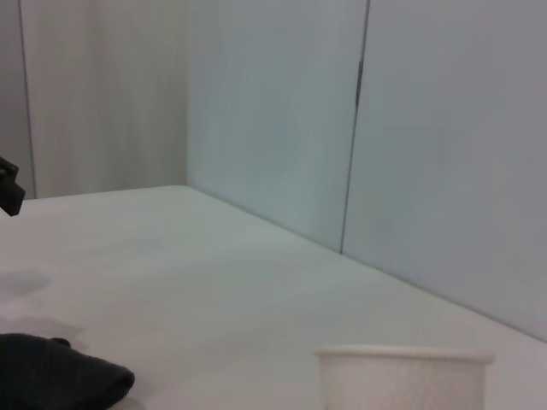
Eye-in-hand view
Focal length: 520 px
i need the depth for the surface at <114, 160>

Roughly 146 centimeters.

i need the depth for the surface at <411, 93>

Roughly 52 centimeters.

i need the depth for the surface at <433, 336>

Roughly 45 centimeters.

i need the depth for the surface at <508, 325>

Roughly 48 centimeters.

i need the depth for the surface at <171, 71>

Roughly 115 centimeters.

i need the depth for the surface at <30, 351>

Roughly 33 centimeters.

